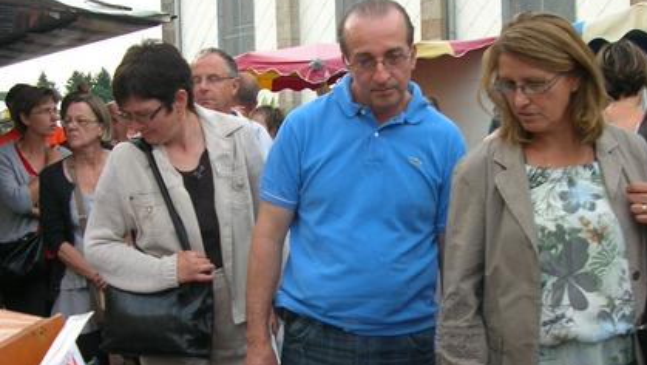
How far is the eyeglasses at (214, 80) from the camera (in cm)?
362.0
